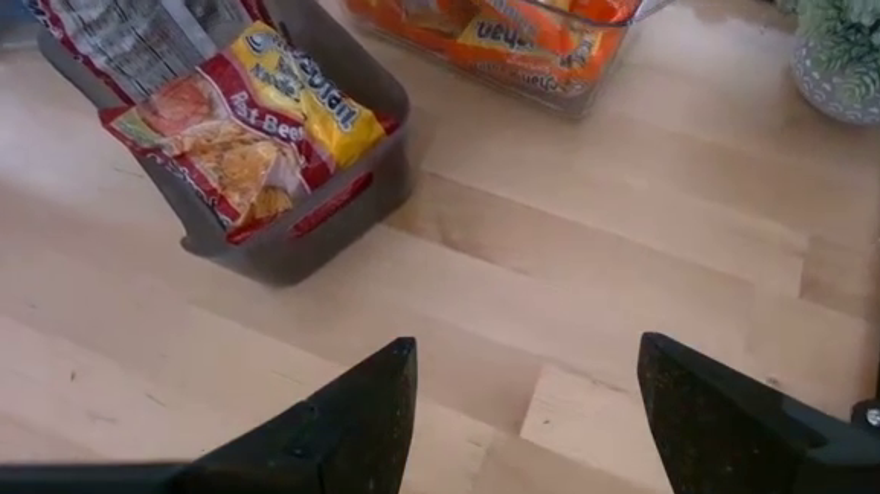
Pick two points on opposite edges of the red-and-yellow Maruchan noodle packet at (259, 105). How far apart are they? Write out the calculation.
Physical span: about 9.7 cm
Edges: (189, 183), (306, 55)
Span in the image = sqrt((306 - 189)^2 + (183 - 55)^2) = 173 px
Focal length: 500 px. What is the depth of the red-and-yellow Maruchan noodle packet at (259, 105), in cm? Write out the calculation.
Distance = focal length * physical span / span in the image = 500 * 9.7 / 173 = 28.0 cm
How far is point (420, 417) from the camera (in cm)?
29.1
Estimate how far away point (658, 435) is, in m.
0.098
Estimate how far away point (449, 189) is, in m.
0.341
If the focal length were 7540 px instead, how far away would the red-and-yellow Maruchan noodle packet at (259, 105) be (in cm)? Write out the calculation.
Distance = focal length * physical span / span in the image = 7540 * 9.7 / 173 = 422.8 cm
